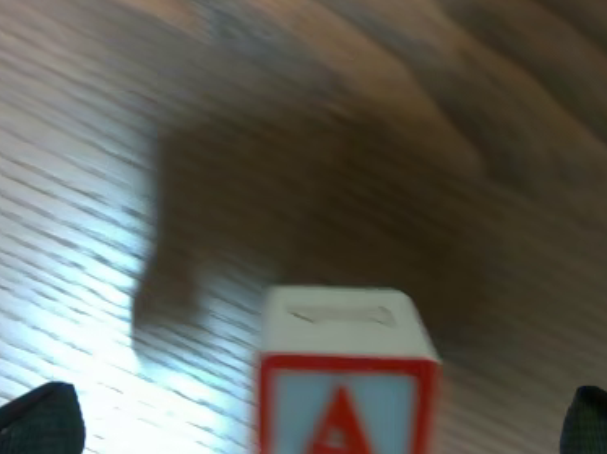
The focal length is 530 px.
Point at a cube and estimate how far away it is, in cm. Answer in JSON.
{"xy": [348, 359], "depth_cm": 8.4}
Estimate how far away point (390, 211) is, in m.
0.109
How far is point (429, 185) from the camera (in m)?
0.108
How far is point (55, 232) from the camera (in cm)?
11.0
